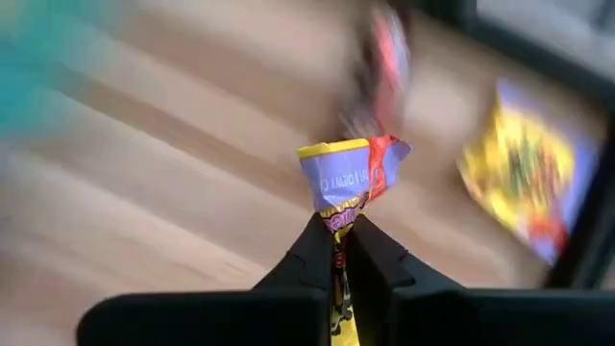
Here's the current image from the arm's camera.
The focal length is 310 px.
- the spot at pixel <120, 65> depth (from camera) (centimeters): 19.3
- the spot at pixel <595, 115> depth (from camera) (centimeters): 20.5
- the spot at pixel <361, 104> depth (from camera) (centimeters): 18.2
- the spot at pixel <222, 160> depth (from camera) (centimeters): 19.6
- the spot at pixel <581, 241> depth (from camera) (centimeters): 19.5
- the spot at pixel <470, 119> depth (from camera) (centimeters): 20.2
